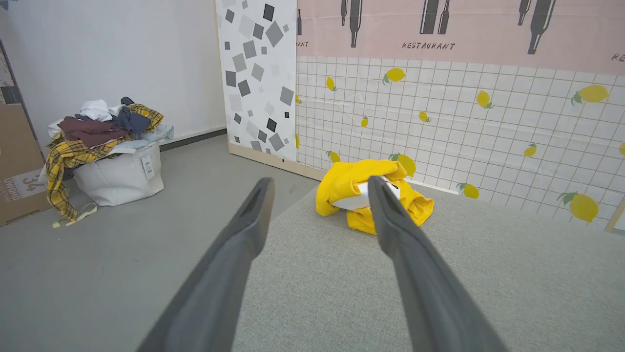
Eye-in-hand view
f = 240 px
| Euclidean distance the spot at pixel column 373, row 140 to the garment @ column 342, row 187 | 751mm |
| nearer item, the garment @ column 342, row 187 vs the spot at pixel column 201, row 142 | the garment @ column 342, row 187 |
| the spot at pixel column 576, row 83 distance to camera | 655mm |
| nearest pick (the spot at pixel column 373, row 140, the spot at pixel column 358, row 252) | the spot at pixel column 358, row 252 |
